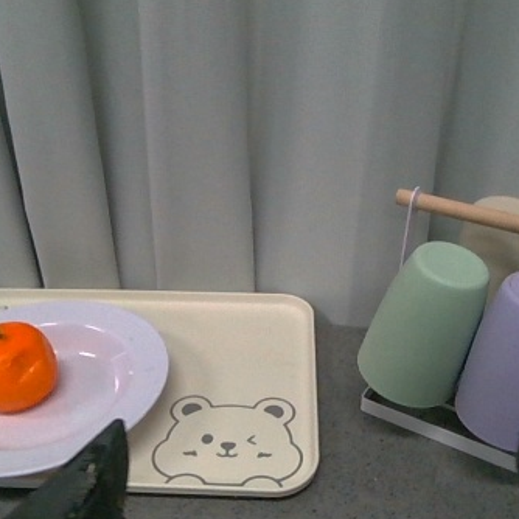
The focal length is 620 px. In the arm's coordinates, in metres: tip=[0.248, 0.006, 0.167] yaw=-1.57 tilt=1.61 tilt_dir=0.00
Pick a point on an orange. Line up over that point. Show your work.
Orange: at (8, 365)
Where the gripper would land: below the picture
Offset right in the picture ≈ -0.216 m
Offset up in the picture ≈ 0.332 m
Picture right, in the arm's axes = (cos(yaw), sin(yaw)) = (cos(-1.57), sin(-1.57)) = (0.001, -1.000)
Picture up, in the arm's axes = (-sin(yaw), cos(yaw)) = (1.000, 0.001)
Move = offset right × picture right + offset up × picture up = -0.216 × (0.001, -1.000) + 0.332 × (1.000, 0.001) = (0.332, 0.216) m
Target = tip + move = (0.248, 0.006) + (0.332, 0.216) = (0.580, 0.222) m
Length of the move = √(0.332² + 0.216²) = 0.396 m
Already lined up (within 0.02 m)? 0.396 ≥ 0.02, so no
